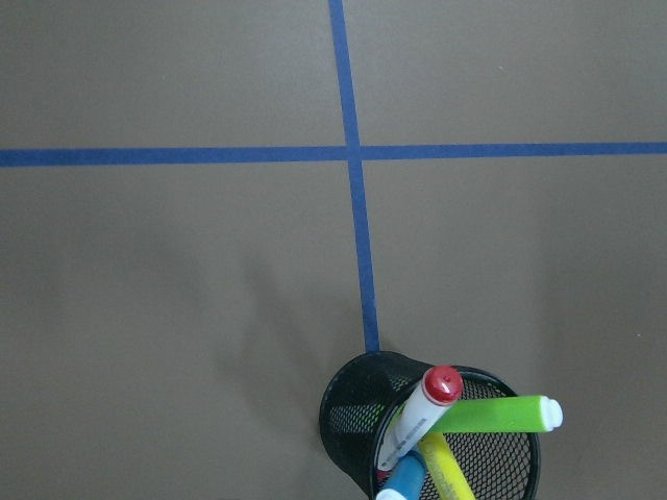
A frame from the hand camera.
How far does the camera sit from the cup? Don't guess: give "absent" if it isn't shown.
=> It's 269 mm away.
